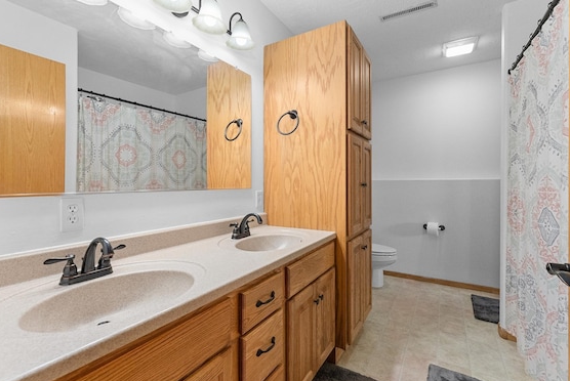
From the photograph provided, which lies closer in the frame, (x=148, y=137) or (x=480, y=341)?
(x=148, y=137)

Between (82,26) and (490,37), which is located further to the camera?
(490,37)

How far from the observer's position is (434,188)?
3062 mm

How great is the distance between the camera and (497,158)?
9.22 feet

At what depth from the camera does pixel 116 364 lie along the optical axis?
1.82ft

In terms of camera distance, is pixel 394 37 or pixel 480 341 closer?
pixel 480 341

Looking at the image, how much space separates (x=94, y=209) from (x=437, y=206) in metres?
3.16

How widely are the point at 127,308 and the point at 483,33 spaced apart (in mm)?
3191

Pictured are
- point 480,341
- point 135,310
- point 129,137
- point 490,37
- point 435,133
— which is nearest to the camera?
point 135,310

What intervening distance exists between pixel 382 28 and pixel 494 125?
1.63 m

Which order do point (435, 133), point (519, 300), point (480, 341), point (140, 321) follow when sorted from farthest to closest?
point (435, 133), point (480, 341), point (519, 300), point (140, 321)

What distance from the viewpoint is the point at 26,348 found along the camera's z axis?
491 millimetres

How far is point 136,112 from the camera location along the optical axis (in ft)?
3.98

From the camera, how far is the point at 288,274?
1165 millimetres

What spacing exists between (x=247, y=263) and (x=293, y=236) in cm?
61

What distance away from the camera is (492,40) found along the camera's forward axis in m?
2.43

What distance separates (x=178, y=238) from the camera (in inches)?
50.9

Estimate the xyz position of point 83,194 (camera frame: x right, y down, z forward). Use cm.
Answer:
(-75, 1, 100)

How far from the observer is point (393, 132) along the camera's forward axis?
334cm

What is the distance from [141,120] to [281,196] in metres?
0.96

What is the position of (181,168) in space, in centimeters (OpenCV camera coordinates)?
(-54, -12, 141)

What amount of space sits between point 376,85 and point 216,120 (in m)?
2.58

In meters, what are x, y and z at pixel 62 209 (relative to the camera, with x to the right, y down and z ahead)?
(-0.78, 0.07, 0.94)
